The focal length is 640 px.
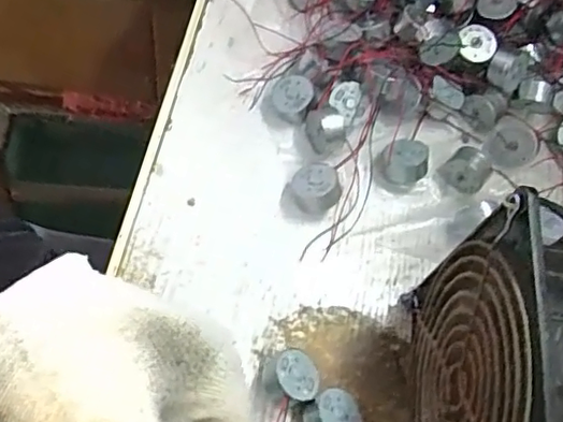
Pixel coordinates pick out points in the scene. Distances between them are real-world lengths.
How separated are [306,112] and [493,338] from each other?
0.170 m

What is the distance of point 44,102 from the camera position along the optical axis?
71.9 centimetres

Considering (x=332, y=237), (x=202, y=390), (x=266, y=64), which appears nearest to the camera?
(x=202, y=390)

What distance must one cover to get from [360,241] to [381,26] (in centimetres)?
12.8

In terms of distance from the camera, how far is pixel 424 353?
11.30 inches

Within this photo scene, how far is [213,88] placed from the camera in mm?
363

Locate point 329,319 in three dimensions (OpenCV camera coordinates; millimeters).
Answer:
(24, 54, 315)

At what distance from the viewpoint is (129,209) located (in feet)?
1.059

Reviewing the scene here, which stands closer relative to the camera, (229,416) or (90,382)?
(90,382)

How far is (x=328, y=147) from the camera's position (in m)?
0.346

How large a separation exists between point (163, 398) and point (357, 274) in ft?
0.469

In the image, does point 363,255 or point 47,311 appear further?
point 363,255

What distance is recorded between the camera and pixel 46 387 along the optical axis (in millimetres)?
193

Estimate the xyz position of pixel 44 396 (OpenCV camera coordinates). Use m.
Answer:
(-0.072, 0.056, 0.193)

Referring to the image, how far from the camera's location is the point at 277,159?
1.150ft

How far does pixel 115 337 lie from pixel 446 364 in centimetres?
13.6

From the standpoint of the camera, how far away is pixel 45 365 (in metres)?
0.196

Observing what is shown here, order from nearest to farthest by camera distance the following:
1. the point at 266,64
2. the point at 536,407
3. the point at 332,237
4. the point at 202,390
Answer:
the point at 536,407, the point at 202,390, the point at 332,237, the point at 266,64

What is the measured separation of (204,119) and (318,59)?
0.073 m

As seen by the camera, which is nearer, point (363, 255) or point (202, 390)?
point (202, 390)

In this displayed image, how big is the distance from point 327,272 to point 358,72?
0.367ft

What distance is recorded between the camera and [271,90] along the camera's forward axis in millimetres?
359

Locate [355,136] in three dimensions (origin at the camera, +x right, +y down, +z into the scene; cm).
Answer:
(4.1, -4.2, 35.8)
